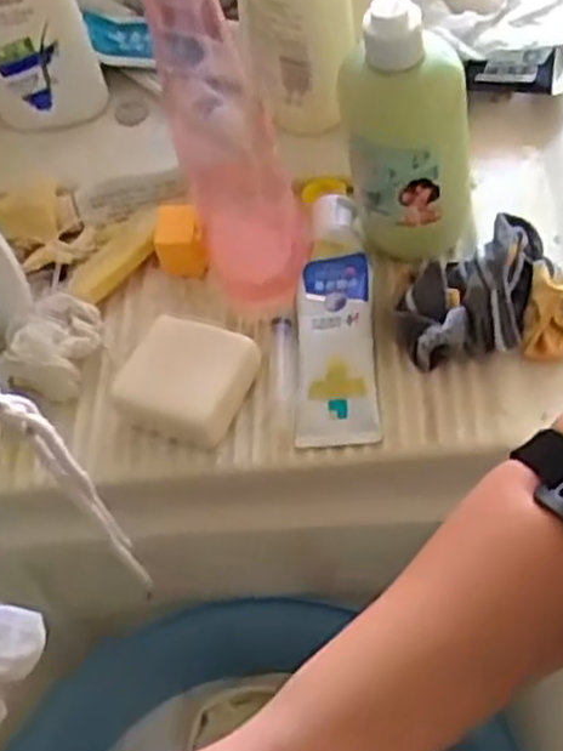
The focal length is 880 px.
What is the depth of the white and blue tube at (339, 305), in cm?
51.8
